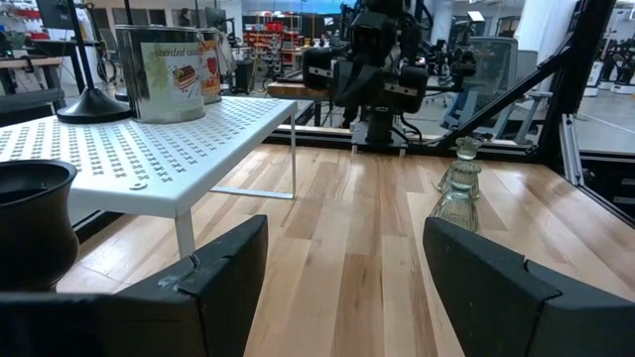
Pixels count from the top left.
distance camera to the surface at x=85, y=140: 29 cm
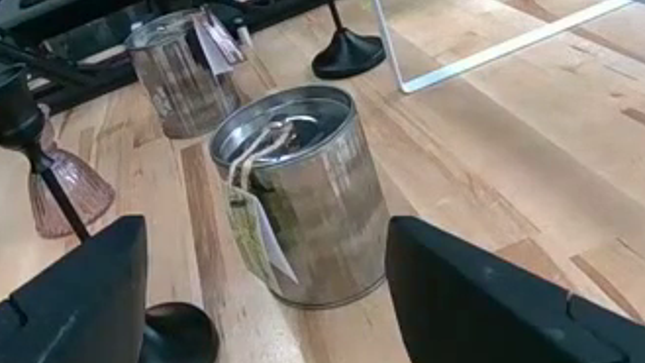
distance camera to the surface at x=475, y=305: 8 cm
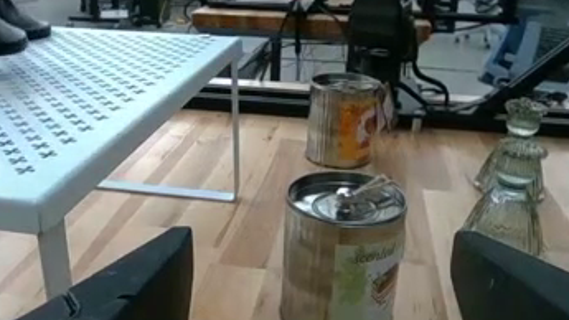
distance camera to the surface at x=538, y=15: 223 cm
